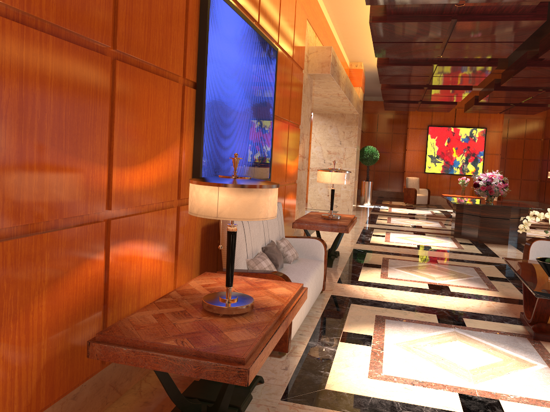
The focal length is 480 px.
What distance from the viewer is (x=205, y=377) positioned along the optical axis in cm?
189

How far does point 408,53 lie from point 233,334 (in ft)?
23.1

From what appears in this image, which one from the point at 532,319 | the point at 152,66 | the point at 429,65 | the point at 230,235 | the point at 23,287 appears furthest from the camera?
the point at 429,65

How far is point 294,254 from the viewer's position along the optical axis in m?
4.56

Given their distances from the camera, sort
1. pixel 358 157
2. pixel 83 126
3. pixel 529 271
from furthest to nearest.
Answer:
pixel 358 157
pixel 529 271
pixel 83 126

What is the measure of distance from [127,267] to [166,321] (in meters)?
0.49

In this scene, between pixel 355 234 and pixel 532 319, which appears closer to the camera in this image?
pixel 532 319

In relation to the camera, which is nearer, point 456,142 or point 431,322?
point 431,322

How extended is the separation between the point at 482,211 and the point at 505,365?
608cm

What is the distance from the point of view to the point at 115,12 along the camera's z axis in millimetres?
2341

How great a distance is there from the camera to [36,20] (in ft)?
6.07

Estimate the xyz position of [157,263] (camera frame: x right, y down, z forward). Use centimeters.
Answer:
(-72, 47, 291)

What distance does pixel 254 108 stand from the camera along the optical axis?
14.8 feet

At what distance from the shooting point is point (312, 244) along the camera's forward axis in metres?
4.94

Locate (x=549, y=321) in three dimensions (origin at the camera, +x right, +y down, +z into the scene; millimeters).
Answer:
(2331, 1144, 4038)

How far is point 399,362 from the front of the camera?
3.38 m

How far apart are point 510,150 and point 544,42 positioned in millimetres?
12234

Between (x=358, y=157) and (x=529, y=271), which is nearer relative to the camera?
(x=529, y=271)

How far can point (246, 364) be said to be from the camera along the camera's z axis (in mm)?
1889

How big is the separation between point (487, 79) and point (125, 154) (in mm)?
14582

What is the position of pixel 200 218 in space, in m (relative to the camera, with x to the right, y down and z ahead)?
(-0.55, 0.24, 3.53)

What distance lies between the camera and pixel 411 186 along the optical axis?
16930mm

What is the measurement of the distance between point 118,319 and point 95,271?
38cm
